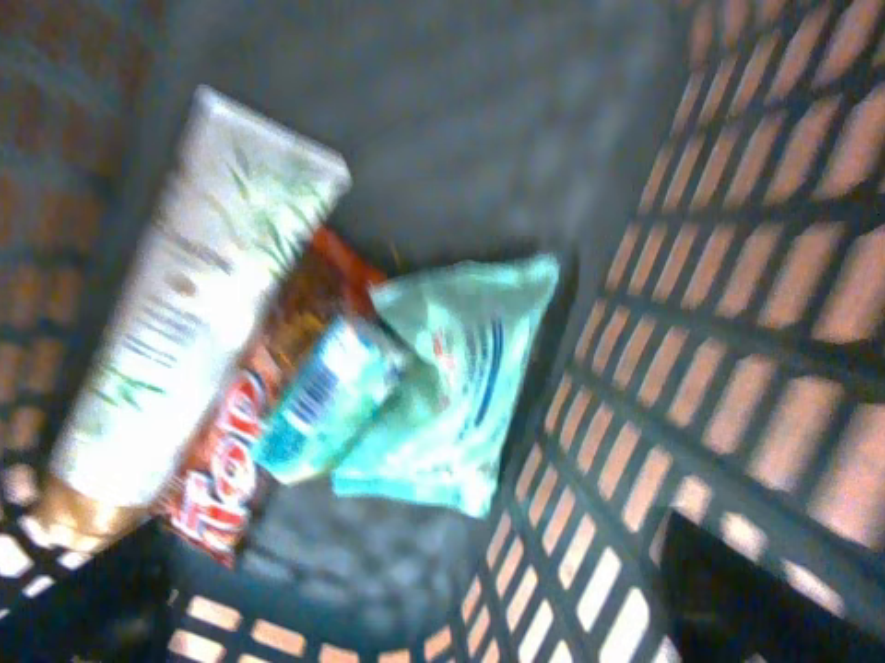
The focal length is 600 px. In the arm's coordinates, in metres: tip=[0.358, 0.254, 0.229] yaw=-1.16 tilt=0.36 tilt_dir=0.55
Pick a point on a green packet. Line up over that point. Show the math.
Green packet: pixel (463, 310)
Spot straight below the gripper: (437, 373)
Offset right in the picture ≈ 0.011 m
Offset up in the picture ≈ 0.028 m
Picture right, in the arm's axes = (cos(yaw), sin(yaw)) = (cos(-1.16), sin(-1.16)) = (0.399, -0.917)
Picture up, in the arm's axes = (-sin(yaw), cos(yaw)) = (0.917, 0.399)
Move = offset right × picture right + offset up × picture up = 0.011 × (0.399, -0.917) + 0.028 × (0.917, 0.399) = (0.030, 0.001) m
Target = tip + move = (0.358, 0.254) + (0.030, 0.001) = (0.388, 0.255) m
Distance to move = √(0.030² + 0.001²) = 0.030 m
Already lined up (within 0.02 m)? 0.030 ≥ 0.02, so no
